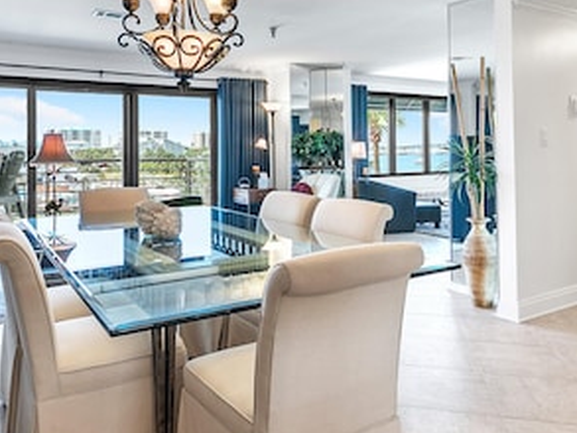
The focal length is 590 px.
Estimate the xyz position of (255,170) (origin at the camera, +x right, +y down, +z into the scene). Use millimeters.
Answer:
(-444, -583, 7574)

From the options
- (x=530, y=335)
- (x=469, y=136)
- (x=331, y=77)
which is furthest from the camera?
(x=331, y=77)

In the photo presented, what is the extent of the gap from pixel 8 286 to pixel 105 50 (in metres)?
5.02

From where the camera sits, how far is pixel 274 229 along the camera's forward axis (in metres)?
3.25

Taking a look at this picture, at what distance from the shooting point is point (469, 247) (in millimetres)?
4534

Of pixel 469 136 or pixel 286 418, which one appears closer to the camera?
pixel 286 418

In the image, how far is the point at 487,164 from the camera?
4.40 meters

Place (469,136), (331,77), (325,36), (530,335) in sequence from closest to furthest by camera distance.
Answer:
(530,335) → (469,136) → (325,36) → (331,77)

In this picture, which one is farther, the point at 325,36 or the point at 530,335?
the point at 325,36

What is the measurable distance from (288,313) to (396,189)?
672 centimetres

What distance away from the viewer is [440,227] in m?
8.83

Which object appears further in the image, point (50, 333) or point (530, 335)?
point (530, 335)

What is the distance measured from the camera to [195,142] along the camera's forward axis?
24.3ft

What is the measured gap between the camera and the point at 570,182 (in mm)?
4440

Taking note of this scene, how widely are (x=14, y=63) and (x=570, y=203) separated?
210 inches

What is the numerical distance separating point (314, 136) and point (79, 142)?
2.91 m

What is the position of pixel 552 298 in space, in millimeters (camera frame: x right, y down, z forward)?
(1905, 601, 4316)

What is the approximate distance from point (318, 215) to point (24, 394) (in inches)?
64.8

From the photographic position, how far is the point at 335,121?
7.68 metres

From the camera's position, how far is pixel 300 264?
128 centimetres

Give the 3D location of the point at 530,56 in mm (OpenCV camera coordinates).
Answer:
(1653, -1092, 4163)

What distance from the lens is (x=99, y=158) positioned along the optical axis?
6672 millimetres

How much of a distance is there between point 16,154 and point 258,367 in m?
5.63
